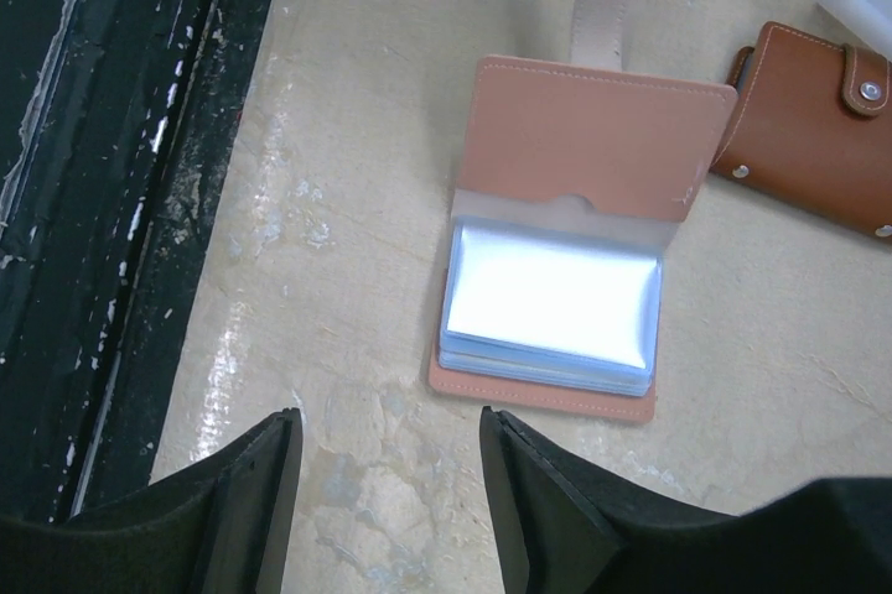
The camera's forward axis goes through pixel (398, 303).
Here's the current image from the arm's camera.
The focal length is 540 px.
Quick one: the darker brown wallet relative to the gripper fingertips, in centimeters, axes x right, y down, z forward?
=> (19.8, -11.1, 10.2)
